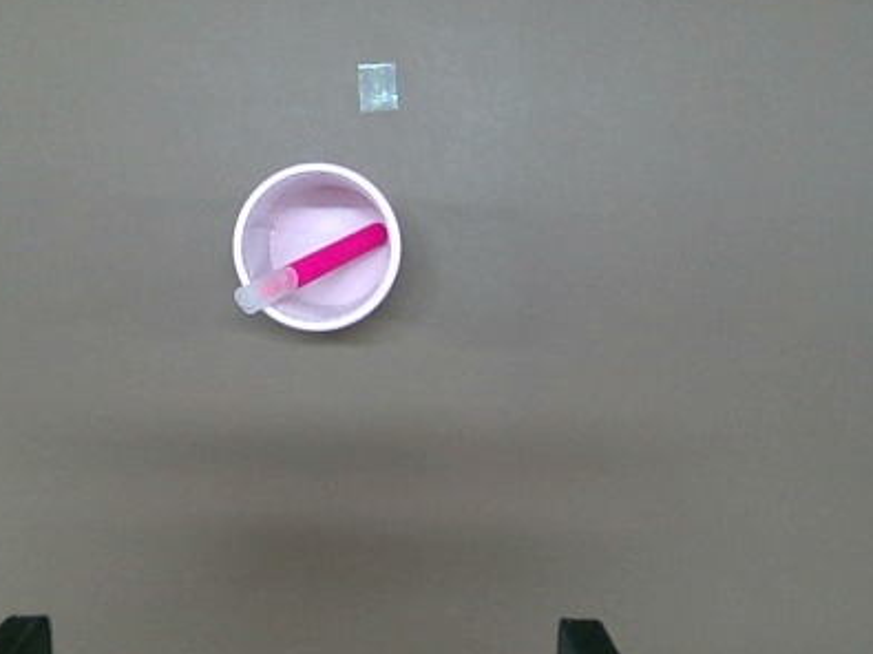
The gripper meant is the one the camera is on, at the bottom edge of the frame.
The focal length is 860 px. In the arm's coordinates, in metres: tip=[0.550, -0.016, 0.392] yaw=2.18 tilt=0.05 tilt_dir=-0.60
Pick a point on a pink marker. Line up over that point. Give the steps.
Pink marker: at (270, 288)
Going straight down, the gripper lands at: (376, 345)
Offset right in the picture ≈ -0.054 m
Offset up in the picture ≈ 0.045 m
Picture right, in the arm's axes = (cos(yaw), sin(yaw)) = (cos(2.18), sin(2.18)) = (-0.572, 0.820)
Picture up, in the arm's axes = (-sin(yaw), cos(yaw)) = (-0.820, -0.572)
Move = offset right × picture right + offset up × picture up = -0.054 × (-0.572, 0.820) + 0.045 × (-0.820, -0.572) = (-0.006, -0.070) m
Target = tip + move = (0.550, -0.016) + (-0.006, -0.070) = (0.544, -0.086) m
Length of the move = √((-0.006)² + (-0.070)²) = 0.070 m
Lined up before moving (within 0.02 m)? 0.070 ≥ 0.02, so no
